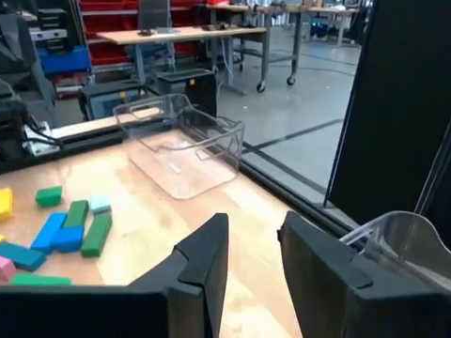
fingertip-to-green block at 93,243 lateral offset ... 19.8 centimeters left
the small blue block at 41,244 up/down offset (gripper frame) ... 18.3 centimeters down
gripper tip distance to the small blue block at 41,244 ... 41.2 centimeters
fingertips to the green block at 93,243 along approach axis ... 26.1 centimeters
